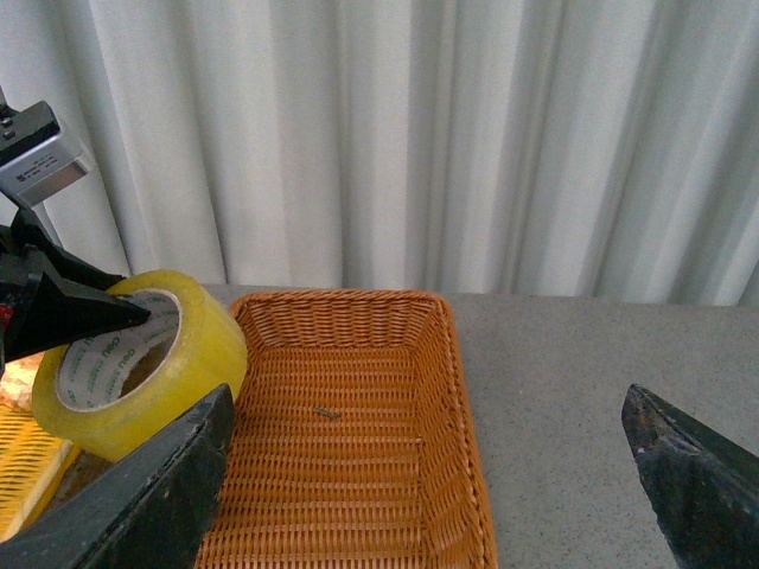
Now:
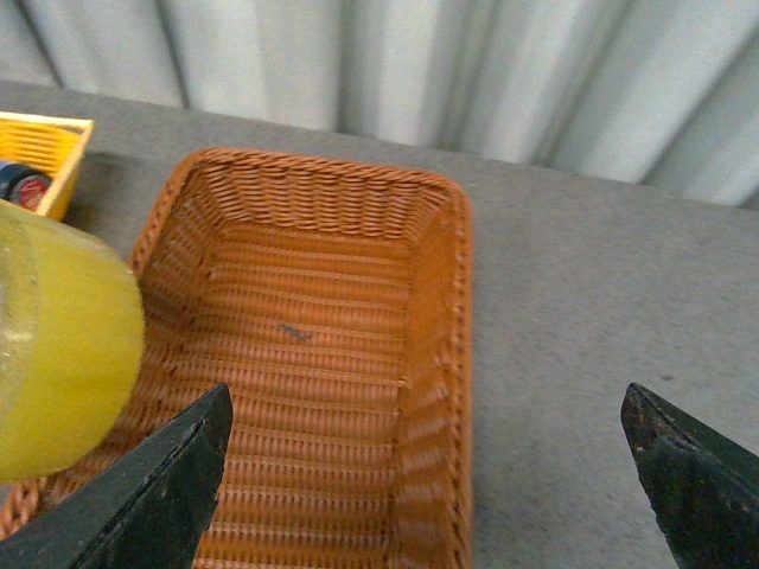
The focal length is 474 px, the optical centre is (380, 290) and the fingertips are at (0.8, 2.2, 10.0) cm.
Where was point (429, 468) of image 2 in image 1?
[452, 496]
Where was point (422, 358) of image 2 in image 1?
[431, 415]
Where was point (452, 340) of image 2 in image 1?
[452, 389]
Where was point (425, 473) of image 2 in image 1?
[448, 500]
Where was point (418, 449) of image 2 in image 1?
[439, 484]
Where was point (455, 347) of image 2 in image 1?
[456, 393]
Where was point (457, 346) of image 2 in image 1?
[457, 392]
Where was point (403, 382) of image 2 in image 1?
[419, 439]
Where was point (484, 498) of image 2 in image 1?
[505, 523]
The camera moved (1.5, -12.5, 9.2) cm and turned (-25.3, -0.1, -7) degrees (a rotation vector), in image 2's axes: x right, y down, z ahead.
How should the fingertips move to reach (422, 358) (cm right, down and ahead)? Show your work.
In image 1: (431, 415)
Lens distortion: small
With the camera's turn undone = (431, 415) rotated by (25.3, 0.1, 7) degrees = (428, 208)
Parallax in y = 208 − 358 = -150 px
Pixels from centre = 208 − 290 = -82 px
Depth = (focal length × move down − pixels from centre × move ahead) / parallax = (474 × (-12.5) − (-82) × 9.2) / (-150) = (-5925 − (-754.4)) / (-150) = -5170.6 / (-150) = 34.5 cm
Right of the camera = (x − centre x) × depth / focal length = (422 − 380) × 34.5 / 474 = 3.1 cm
Down from the camera = (y − centre y) × depth / focal length = (358 − 290) × 34.5 / 474 = 4.9 cm
Offset = (right, down, depth) − fingertips = (3.1, 4.9, 34.5) − (0.8, 2.2, 10.0) = (2.3, 2.7, 24.5) cm
Between the fingers? no
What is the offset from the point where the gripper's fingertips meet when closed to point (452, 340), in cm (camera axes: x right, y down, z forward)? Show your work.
In image 1: (452, 389)
Lens distortion: small
With the camera's turn undone = (452, 389) rotated by (25.3, 0.1, 7) degrees = (453, 185)
Parallax in y = 185 − 340 = -155 px
Pixels from centre = 185 − 290 = -105 px
Depth = (focal length × move down − pixels from centre × move ahead) / parallax = (474 × (-12.5) − (-105) × 9.2) / (-155) = (-5925 − (-966)) / (-155) = -4959 / (-155) = 32.0 cm
Right of the camera = (x − centre x) × depth / focal length = (452 − 380) × 32.0 / 474 = 4.9 cm
Down from the camera = (y − centre y) × depth / focal length = (340 − 290) × 32.0 / 474 = 3.4 cm
Offset = (right, down, depth) − fingertips = (4.9, 3.4, 32.0) − (0.8, 2.2, 10.0) = (4.1, 1.2, 22.0) cm
Between the fingers? no
